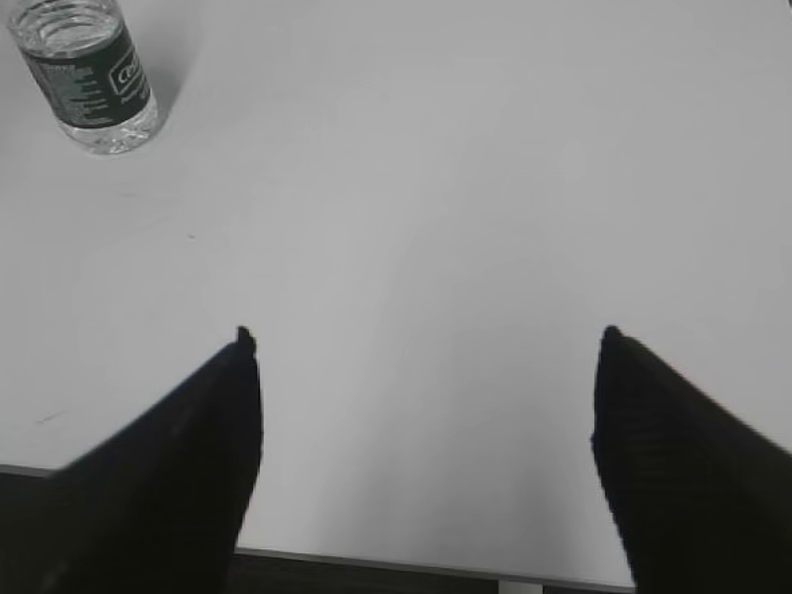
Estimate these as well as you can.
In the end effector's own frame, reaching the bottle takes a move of 0.19 metres to the left, 0.04 metres up and 0.28 metres forward.
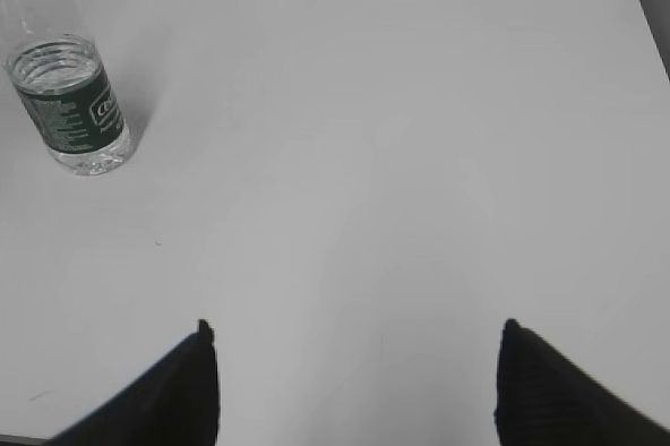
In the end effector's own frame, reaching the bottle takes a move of 0.19 metres to the left, 0.04 metres up and 0.28 metres forward.
